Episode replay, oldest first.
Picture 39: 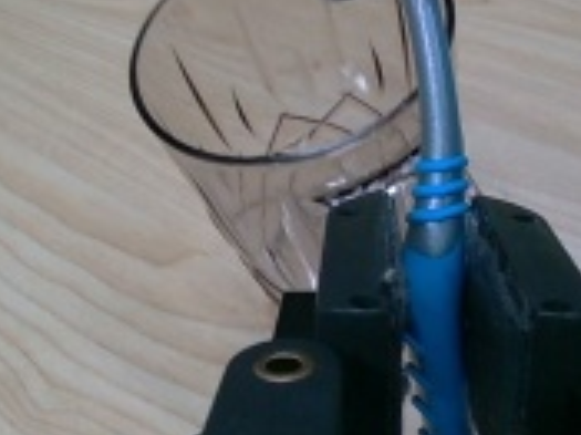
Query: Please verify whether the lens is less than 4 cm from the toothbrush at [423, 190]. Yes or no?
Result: no
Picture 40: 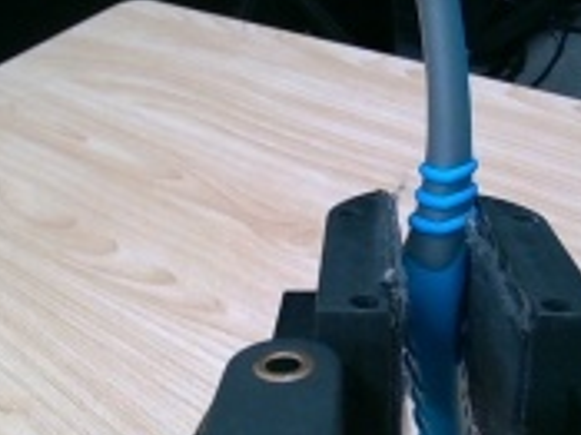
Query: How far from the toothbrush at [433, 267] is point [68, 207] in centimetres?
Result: 38.0 cm
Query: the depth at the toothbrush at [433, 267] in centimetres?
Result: 9.4 cm
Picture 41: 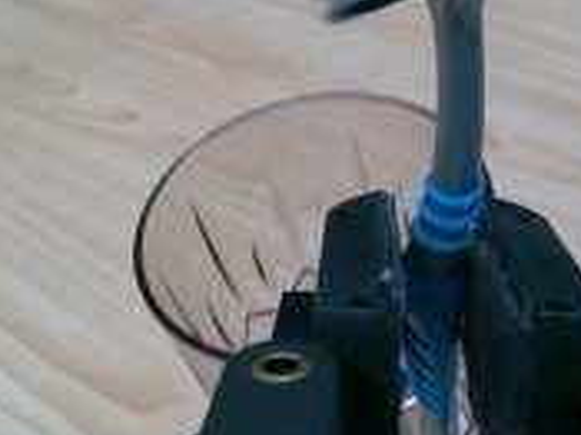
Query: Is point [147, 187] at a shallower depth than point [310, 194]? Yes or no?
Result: no
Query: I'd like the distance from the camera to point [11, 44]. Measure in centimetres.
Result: 43.8 cm
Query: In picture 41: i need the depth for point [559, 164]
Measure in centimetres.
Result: 28.2 cm
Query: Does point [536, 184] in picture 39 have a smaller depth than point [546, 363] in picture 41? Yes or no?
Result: no
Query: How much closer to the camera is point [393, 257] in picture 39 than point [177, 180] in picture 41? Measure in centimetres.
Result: 8.1 cm
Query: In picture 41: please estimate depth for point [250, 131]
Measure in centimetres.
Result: 18.0 cm
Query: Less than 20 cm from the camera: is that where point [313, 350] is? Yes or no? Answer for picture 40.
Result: yes
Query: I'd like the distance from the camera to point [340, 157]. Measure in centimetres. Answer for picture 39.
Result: 14.0 cm
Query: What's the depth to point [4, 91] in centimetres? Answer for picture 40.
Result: 58.9 cm
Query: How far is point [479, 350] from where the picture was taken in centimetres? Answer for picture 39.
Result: 8.8 cm
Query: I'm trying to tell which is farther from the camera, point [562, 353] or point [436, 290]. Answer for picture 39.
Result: point [436, 290]
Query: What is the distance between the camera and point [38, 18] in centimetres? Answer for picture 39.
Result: 37.3 cm
